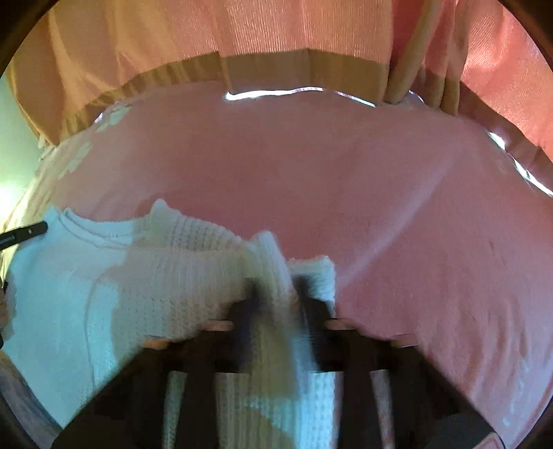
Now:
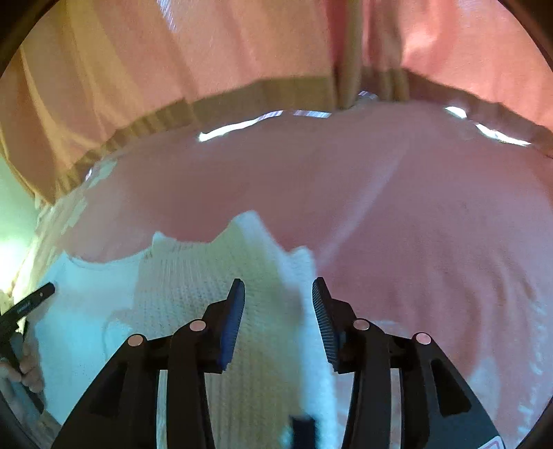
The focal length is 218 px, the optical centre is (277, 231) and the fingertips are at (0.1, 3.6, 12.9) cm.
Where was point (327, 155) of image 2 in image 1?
[368, 149]
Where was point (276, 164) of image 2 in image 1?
[311, 143]
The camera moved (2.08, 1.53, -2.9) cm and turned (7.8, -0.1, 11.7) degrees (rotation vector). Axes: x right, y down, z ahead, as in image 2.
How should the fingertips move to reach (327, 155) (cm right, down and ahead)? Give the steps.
Same point in image 1: (368, 149)
Lens distortion: too large to triangulate
Depth by eye ≈ 25.9 cm
Right of the camera ≈ 6.4 cm
Down from the camera ≈ -9.6 cm
Offset = (right, down, depth) - fingertips = (6.4, -9.6, 25.9) - (0.1, 3.6, 12.9) = (6.3, -13.2, 13.0) cm
If I closed now, would that point be between the fingertips? no
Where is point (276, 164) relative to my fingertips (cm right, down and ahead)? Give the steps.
Same point in image 1: (311, 143)
Lens distortion: small
Corrected for the turn = (311, 143) rotated by (-7.8, 0.1, -11.7) degrees = (295, 171)
Shift in x = 295 - 276 = 19 px
Pixels from centre = 295 - 277 = 18 px
Depth = (focal length * move right - pixels from centre * move ahead) / shift = (218 * 2.08 - 18 * (-2.9)) / 19 = (453.44 - (-52.2)) / 19 = 505.64 / 19 = 26.6 cm
Right of the camera ≈ -0.1 cm
Down from the camera ≈ -8.6 cm
Offset = (right, down, depth) - fingertips = (-0.1, -8.6, 26.6) - (0.1, 3.6, 12.9) = (-0.2, -12.2, 13.7) cm
If I closed now, would that point be between the fingertips? no
